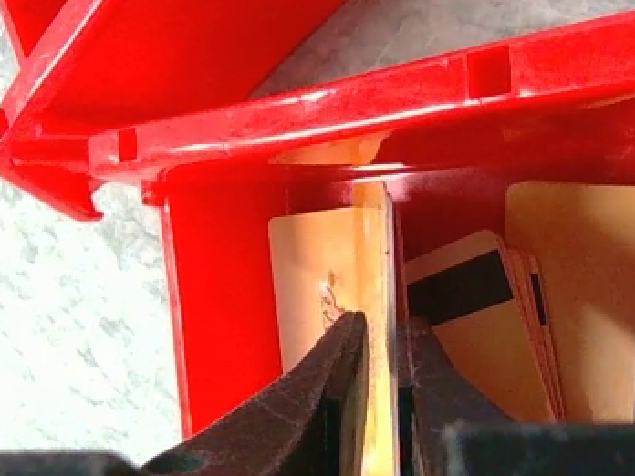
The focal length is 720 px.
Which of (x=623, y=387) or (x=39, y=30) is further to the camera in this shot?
(x=39, y=30)

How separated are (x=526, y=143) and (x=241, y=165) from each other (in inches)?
2.51

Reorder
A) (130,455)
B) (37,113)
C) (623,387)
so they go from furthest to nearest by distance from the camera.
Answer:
(130,455) > (37,113) > (623,387)

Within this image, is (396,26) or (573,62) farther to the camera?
(396,26)

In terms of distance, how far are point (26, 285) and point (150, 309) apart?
99mm

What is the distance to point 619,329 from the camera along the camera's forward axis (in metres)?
0.155

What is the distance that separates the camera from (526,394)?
0.163m

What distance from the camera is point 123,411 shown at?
1.033 ft

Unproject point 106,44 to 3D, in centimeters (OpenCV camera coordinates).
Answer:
(-5.1, -4.7, 18.3)

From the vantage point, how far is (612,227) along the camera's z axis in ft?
0.507

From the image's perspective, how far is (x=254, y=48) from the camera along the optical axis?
0.218 m

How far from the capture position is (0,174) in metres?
0.217

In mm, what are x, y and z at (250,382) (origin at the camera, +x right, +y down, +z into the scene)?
(-20, 45, 228)

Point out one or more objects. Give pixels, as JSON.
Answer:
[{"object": "tan card", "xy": [376, 413]}]

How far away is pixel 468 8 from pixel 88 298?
0.702 ft

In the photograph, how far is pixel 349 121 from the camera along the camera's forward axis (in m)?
0.124

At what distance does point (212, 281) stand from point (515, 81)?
0.136 meters

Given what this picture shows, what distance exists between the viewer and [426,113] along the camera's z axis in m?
0.113
